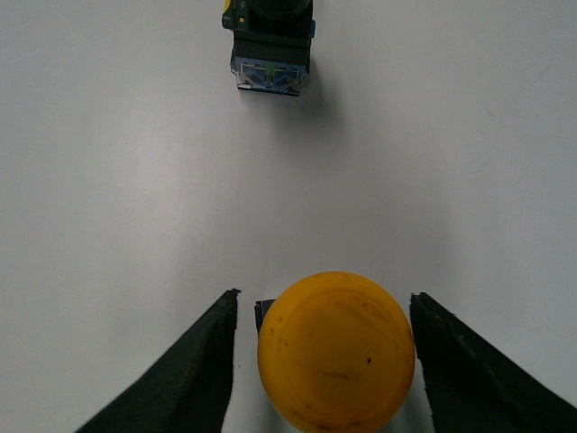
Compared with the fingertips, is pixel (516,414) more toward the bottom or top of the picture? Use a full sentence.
Pixel (516,414) is nearer the bottom of the picture than the fingertips.
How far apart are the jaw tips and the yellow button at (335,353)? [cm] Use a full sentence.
The gap between the jaw tips and the yellow button at (335,353) is about 2 cm.
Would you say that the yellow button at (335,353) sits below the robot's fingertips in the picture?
Yes.
